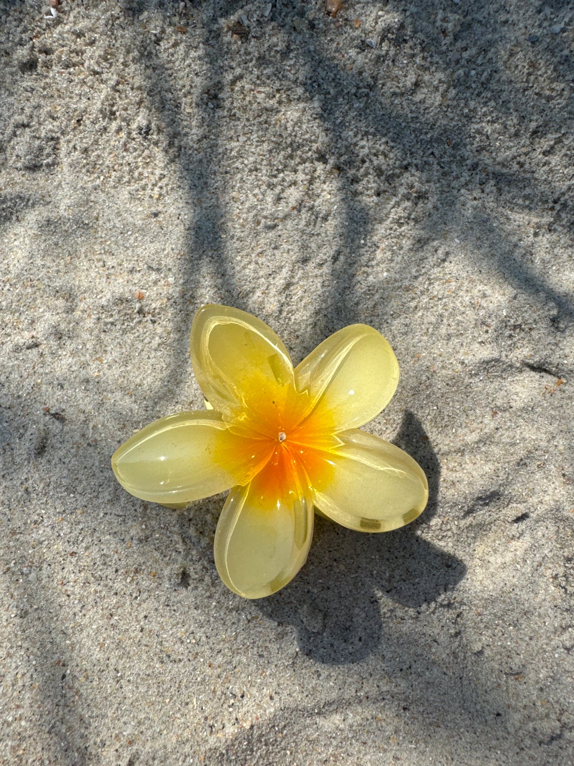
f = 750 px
depth of the surface at 537,522
Measure in centimetres. Use a full sentence.
The surface at 537,522 appears at a camera distance of 20.9 centimetres.

whether the surface at 113,294 is farther from the viewer than the plumeria flower claw clip at 277,445
Yes or no?
yes

From this vantage point, how far off is the flower petal at 187,458? Measure in centimetres. Use a full sentence.
Looking through the camera, the flower petal at 187,458 is about 18.6 centimetres away.

What's the depth of the surface at 462,574 in this frame? Measure in centimetres. Use a full sentence.
The estimated depth of the surface at 462,574 from the camera is 20.9 centimetres.

If you stretched a string from the plumeria flower claw clip at 277,445 straight to the flower petal at 187,458, how long would it be? Measure in centimetres. Use a full sentence.
The Euclidean distance from the plumeria flower claw clip at 277,445 to the flower petal at 187,458 measures 2.3 centimetres.

The surface at 404,264 is how far from the camera? Measure in centimetres. Use a full sentence.
The surface at 404,264 appears at a camera distance of 22.0 centimetres.

How far from the surface at 462,574 is the surface at 537,522? Measure in centimetres. Use a full sentence.
The distance separating the surface at 537,522 and the surface at 462,574 is roughly 2.5 centimetres.

Between the surface at 404,264 and the surface at 113,294, how far is it? Measure in centimetres. Use a full sentence.
The distance from the surface at 113,294 to the surface at 404,264 is 8.5 centimetres.

